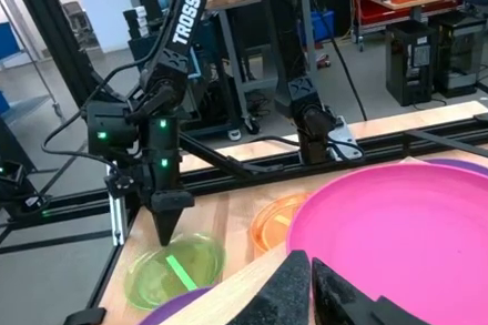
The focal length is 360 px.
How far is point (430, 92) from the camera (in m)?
2.730
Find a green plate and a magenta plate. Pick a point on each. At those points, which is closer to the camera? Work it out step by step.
Green plate: pixel (172, 271), depth ≈ 54.4 cm
Magenta plate: pixel (443, 243), depth ≈ 29.0 cm
Depths: 29.0 < 54.4
Closer: magenta plate
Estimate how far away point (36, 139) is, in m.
3.634
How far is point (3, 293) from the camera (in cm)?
190.5
